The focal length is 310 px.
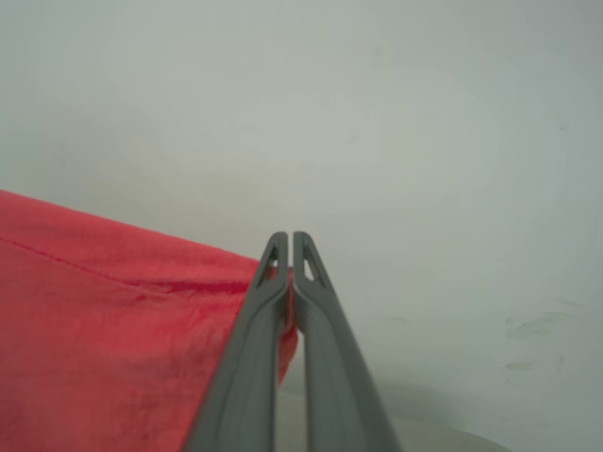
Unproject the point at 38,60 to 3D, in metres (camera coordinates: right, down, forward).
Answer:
(-0.346, -0.218, 0.372)

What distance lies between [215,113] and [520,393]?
64.7 cm

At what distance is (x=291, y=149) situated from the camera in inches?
14.94

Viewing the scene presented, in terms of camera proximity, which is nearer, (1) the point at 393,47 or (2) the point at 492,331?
(1) the point at 393,47

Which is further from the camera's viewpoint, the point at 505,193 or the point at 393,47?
the point at 505,193

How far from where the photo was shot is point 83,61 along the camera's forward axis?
0.365m

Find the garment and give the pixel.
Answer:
(44,294)

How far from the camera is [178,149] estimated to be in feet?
1.317

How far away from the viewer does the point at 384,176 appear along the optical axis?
378 millimetres

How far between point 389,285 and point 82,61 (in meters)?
0.508

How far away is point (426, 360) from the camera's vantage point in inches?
20.28

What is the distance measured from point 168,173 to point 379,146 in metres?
0.283

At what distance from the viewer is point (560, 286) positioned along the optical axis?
0.412 meters

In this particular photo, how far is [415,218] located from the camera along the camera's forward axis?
399 mm

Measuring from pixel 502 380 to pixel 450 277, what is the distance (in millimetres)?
237

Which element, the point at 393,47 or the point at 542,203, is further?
the point at 542,203

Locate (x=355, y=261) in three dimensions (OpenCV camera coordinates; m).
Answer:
(0.076, 0.050, 0.443)

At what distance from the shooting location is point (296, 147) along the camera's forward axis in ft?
1.240
